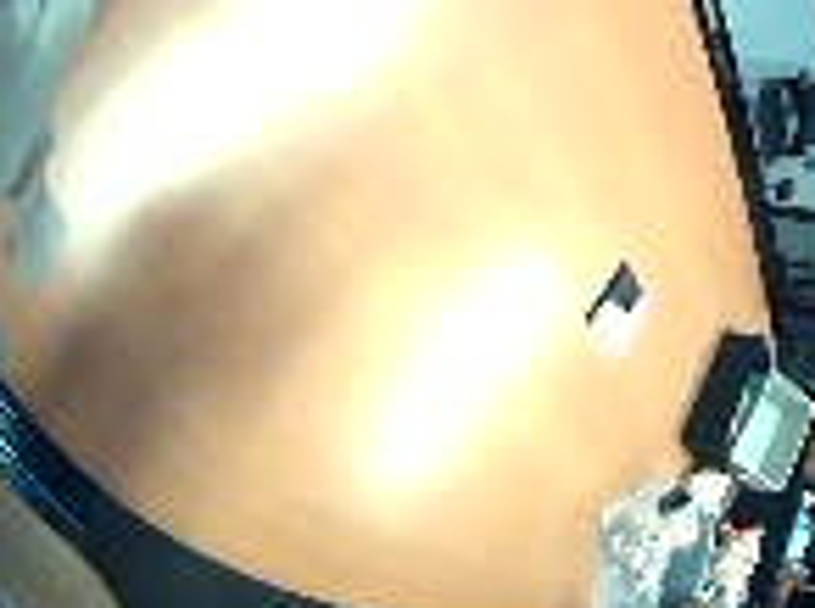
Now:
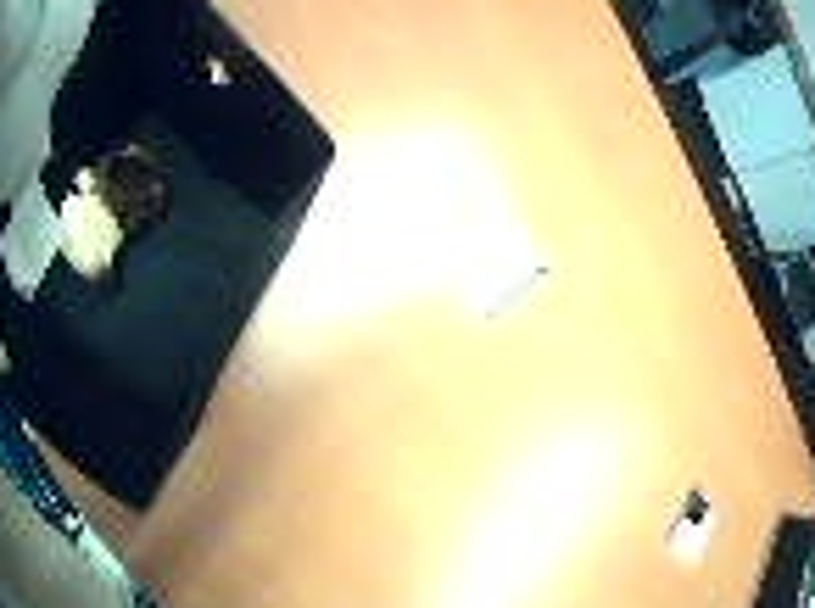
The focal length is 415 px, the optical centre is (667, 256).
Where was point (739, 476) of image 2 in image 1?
[679, 273]
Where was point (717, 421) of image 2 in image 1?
[660, 197]
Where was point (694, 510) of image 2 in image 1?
[625, 294]
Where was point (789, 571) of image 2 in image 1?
[725, 394]
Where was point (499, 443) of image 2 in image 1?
[364, 131]
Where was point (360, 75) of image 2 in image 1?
out of view
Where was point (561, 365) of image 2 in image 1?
[462, 58]
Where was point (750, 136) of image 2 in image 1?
out of view
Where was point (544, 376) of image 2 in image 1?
[437, 63]
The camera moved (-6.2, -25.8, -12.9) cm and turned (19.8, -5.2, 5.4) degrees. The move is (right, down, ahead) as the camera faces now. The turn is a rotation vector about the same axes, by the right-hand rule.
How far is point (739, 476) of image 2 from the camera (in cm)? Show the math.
Match in image 1: (679, 273)
Lens distortion: too large to triangulate
Estimated depth ≈ 112.8 cm
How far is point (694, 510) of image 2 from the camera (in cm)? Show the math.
Match in image 1: (625, 294)
Lens distortion: too large to triangulate
Estimated depth ≈ 93.9 cm
